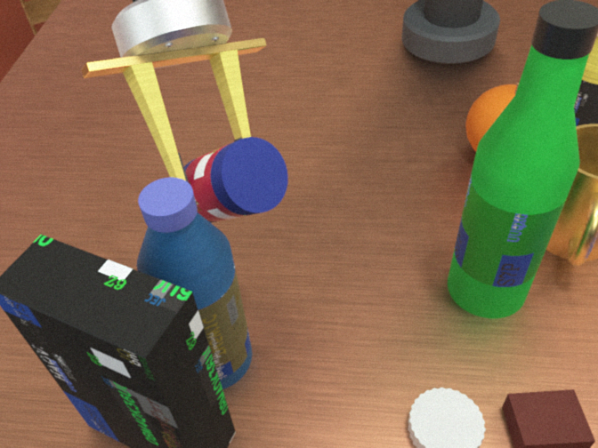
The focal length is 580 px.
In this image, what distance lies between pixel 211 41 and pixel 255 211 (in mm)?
122

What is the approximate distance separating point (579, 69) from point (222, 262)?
22.0cm

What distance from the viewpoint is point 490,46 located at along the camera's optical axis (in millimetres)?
689

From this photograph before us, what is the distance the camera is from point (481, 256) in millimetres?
408

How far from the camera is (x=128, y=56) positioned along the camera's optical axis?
1.202 feet

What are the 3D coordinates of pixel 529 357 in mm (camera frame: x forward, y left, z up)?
(427, -166, -96)

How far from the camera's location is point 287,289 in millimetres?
478

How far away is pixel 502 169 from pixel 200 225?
182 millimetres

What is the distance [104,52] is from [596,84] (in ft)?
1.886

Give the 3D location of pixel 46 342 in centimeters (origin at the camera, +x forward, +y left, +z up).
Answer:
(30.5, 13.5, -6.3)

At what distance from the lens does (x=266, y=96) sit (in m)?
0.665

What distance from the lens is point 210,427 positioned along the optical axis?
35.0cm

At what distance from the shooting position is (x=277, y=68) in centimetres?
70.4

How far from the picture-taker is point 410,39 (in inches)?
27.30

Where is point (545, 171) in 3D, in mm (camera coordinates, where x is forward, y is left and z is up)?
(344, -142, 31)

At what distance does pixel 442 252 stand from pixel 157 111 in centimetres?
26.6

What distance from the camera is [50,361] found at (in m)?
0.328
